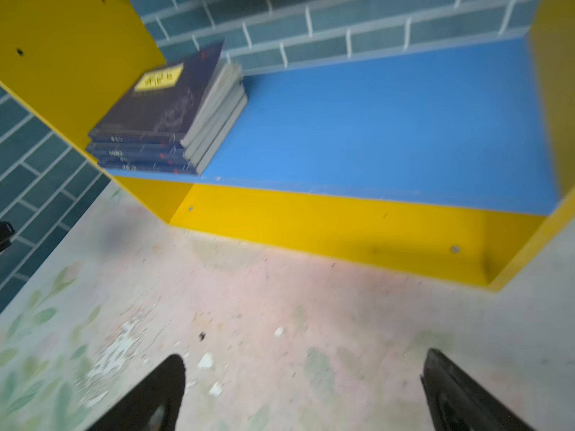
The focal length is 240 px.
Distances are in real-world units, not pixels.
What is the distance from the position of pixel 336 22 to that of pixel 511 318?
46.4 cm

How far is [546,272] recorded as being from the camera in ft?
0.80

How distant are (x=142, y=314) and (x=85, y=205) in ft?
1.37

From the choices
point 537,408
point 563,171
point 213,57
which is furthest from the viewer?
point 213,57

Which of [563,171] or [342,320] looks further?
[342,320]

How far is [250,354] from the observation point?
0.29m

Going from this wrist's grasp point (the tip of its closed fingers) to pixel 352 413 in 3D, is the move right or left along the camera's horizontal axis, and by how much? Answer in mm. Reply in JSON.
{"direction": "right", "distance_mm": 59}

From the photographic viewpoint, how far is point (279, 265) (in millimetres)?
353

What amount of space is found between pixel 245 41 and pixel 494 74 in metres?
0.42

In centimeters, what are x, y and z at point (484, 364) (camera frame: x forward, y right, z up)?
(21.9, 18.7, -13.2)

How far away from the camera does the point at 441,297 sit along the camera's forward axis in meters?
0.26

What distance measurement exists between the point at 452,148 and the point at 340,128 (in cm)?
10.4

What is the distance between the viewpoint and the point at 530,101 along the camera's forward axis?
197 millimetres

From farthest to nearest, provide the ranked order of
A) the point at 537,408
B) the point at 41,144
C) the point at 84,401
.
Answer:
the point at 41,144 → the point at 84,401 → the point at 537,408

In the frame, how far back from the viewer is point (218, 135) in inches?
11.82

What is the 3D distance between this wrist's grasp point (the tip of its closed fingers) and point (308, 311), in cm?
21.7

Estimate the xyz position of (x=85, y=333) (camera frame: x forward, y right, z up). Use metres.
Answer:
(0.393, -0.320, -0.175)

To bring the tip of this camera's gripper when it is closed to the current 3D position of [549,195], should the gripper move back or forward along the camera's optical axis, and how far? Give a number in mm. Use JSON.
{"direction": "forward", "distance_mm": 59}

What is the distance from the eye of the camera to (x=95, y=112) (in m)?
0.34

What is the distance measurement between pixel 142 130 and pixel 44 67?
128mm

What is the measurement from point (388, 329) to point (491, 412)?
0.22m

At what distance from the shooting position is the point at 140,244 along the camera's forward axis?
1.555ft

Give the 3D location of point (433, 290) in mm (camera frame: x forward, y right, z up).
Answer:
(269, 168, -80)

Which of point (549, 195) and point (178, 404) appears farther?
point (549, 195)

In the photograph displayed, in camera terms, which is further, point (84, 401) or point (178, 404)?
point (84, 401)

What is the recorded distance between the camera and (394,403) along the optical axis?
0.736 ft

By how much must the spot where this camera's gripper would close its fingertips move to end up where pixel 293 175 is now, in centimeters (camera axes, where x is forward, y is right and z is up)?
(14.2, 0.2, 8.9)
